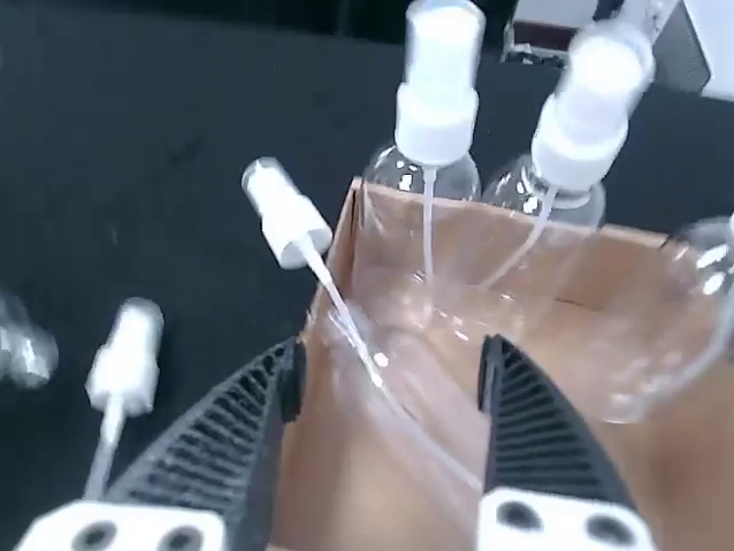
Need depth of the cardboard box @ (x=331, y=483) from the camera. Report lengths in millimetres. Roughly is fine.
204 millimetres

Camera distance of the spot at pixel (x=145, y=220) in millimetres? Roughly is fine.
252 millimetres

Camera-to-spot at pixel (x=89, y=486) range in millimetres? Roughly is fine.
194 millimetres

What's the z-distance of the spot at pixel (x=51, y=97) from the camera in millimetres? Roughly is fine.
287 millimetres

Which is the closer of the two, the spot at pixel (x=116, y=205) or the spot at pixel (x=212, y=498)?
the spot at pixel (x=212, y=498)

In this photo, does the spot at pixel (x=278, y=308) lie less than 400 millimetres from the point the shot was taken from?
yes

